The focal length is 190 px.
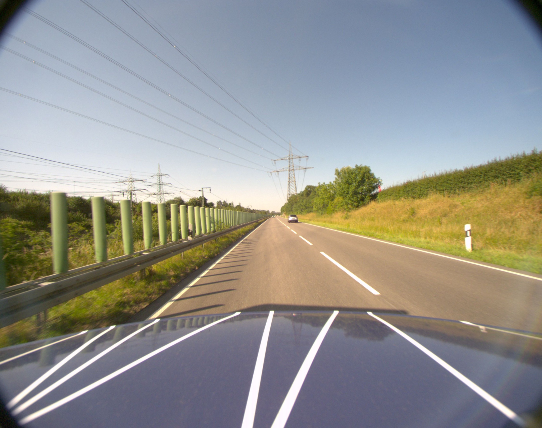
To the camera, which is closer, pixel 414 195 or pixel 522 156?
pixel 522 156

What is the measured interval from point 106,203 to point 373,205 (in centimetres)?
5247

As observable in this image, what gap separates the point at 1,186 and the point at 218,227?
41728mm

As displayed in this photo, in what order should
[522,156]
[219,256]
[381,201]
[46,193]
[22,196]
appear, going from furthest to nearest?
1. [46,193]
2. [22,196]
3. [381,201]
4. [522,156]
5. [219,256]

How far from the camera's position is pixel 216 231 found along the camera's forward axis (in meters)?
10.1

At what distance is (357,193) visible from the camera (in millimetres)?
26573

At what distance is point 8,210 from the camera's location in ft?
81.3

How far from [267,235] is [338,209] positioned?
22202 mm

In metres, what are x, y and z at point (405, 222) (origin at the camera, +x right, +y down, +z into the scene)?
(10.31, 0.45, 14.70)

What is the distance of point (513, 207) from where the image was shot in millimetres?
9273

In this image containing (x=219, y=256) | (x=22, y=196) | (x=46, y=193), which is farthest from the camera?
(x=46, y=193)

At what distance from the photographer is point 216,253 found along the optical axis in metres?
8.28

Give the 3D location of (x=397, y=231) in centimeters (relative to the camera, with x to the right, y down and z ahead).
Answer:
(837, 102, 1272)

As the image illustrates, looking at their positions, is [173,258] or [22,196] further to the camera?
[22,196]

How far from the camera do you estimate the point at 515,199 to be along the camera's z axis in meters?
8.88

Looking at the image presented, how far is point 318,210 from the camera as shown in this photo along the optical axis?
42.6 meters

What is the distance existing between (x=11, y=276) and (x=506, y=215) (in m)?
17.3

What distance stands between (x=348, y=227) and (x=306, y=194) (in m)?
44.8

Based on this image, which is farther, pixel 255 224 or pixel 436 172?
pixel 255 224

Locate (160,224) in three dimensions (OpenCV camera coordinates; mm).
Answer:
(-3163, 242, 5379)

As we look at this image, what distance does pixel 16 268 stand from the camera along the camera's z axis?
4.29m

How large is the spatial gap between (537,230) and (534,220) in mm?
477

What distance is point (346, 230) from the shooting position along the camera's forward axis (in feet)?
53.5
